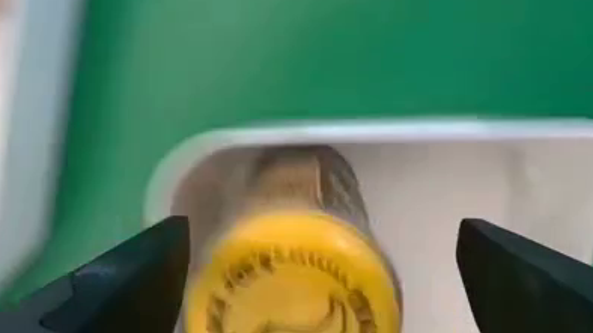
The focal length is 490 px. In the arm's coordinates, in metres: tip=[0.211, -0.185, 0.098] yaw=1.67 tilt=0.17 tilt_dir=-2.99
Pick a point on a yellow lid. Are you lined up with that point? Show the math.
Yellow lid: at (292, 300)
Where the gripper would land: (310, 239)
Gap right in the image ~ -0.003 m
Gap up in the image ~ -0.014 m
Image right, in the arm's axes = (cos(yaw), sin(yaw)) = (cos(1.67), sin(1.67)) = (-0.099, 0.995)
Image up, in the arm's axes = (-sin(yaw), cos(yaw)) = (-0.995, -0.099)
Move = gap right * image right + gap up * image up = -0.003 * (-0.099, 0.995) + (-0.014) * (-0.995, -0.099) = (0.014, -0.002) m
Goal = tip + move = (0.211, -0.185) + (0.014, -0.002) = (0.225, -0.187) m
Length of the move = sqrt(0.014**2 + (-0.002)**2) = 0.014 m
Lined up (within 0.02 m)? 0.014 < 0.02, so yes
